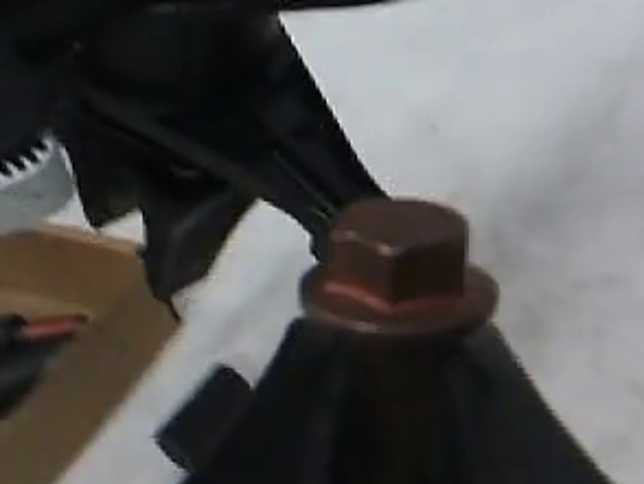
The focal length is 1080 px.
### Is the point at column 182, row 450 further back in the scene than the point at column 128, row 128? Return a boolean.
true

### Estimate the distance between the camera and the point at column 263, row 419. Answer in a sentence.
Seen from the camera, the point at column 263, row 419 lies at a depth of 9.4 centimeters.

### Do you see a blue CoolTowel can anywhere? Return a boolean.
false

